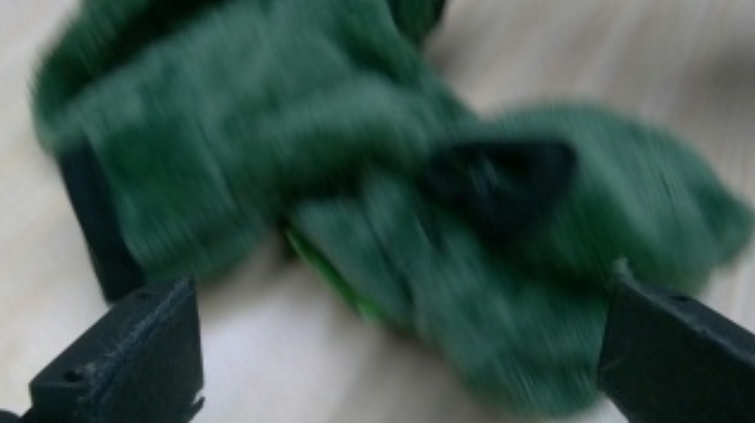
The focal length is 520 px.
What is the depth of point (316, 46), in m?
0.162
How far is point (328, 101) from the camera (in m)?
0.148
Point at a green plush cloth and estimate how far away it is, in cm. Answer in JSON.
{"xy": [244, 108], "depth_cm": 15.2}
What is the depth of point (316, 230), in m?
0.158
